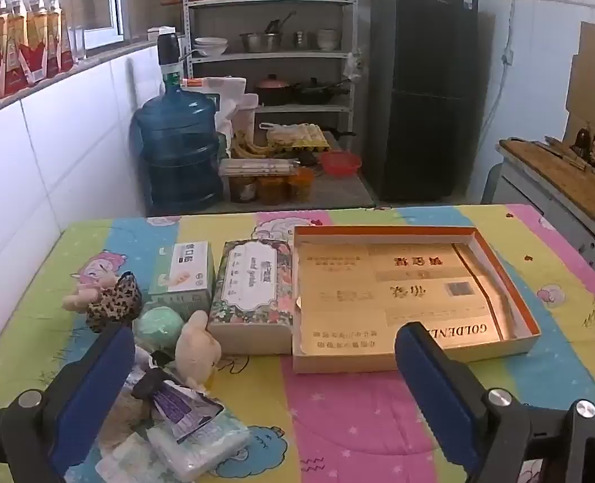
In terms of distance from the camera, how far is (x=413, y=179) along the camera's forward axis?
7.250 ft

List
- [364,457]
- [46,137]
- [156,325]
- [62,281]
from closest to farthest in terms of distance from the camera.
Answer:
[364,457], [156,325], [62,281], [46,137]

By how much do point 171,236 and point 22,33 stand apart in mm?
454

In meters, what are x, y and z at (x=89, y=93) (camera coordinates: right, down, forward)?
(-0.489, -0.351, 0.665)

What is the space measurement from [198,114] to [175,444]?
38.65 inches

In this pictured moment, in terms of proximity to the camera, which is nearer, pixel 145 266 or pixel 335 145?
pixel 145 266

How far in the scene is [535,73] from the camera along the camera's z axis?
1.44m

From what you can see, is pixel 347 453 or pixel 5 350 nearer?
pixel 347 453

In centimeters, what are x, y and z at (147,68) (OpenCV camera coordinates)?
(-55.9, -65.8, 111.6)

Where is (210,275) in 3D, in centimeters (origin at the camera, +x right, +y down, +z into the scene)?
(-9.7, 3.8, 38.0)

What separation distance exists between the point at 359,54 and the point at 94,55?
1551mm

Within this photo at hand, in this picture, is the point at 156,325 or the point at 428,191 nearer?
the point at 156,325

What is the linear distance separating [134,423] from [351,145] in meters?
2.33

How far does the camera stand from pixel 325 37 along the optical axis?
2004mm

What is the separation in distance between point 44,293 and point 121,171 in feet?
1.89

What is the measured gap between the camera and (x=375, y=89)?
2.08m

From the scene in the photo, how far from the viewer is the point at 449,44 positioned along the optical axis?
1.69m

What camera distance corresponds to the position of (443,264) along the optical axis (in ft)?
1.59

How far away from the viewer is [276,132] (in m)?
1.58

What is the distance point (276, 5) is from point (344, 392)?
232.1 centimetres

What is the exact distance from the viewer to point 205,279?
363 millimetres

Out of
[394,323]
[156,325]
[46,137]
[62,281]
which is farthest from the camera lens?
[46,137]

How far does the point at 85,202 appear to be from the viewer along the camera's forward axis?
676 millimetres
